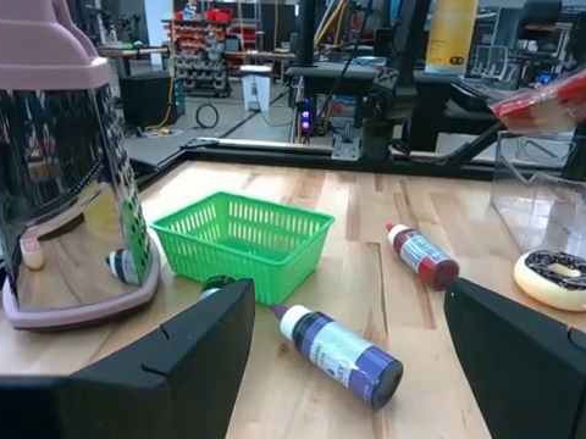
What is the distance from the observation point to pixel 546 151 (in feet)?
2.182

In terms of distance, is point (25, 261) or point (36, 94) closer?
point (36, 94)

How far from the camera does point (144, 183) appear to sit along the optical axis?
0.626 metres

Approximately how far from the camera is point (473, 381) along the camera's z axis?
3.52 inches

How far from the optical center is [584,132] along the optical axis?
64.3 cm

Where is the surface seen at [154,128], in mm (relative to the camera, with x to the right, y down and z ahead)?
(-1393, -918, 4088)

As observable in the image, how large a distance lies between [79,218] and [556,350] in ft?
1.048

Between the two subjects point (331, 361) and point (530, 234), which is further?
point (530, 234)

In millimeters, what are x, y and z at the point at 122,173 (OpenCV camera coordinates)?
(-136, -37, 326)

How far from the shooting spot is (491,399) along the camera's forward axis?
8.2cm

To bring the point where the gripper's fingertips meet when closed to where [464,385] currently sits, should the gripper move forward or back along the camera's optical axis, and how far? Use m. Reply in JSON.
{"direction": "forward", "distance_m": 0.168}

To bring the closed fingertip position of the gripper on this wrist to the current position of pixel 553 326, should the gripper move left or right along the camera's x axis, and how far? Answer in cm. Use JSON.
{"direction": "right", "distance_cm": 3.4}

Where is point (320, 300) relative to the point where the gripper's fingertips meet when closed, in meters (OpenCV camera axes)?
(0.009, 0.056, 0.262)

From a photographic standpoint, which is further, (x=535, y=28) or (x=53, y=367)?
(x=535, y=28)

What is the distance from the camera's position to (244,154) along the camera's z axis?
76.0 cm

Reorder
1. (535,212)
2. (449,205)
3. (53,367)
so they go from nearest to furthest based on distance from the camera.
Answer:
(53,367)
(535,212)
(449,205)

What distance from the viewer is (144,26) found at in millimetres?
4452

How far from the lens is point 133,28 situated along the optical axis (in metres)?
4.413

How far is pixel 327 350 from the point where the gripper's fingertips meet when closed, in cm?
17.9

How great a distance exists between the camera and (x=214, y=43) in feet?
15.084

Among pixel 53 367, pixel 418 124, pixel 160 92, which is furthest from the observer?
pixel 160 92

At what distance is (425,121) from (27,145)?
0.946 m

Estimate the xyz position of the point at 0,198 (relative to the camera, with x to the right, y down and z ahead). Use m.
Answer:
(-0.207, -0.015, 0.292)

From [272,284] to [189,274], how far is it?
10.0cm

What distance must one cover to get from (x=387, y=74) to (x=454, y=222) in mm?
279

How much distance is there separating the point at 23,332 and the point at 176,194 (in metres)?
0.310
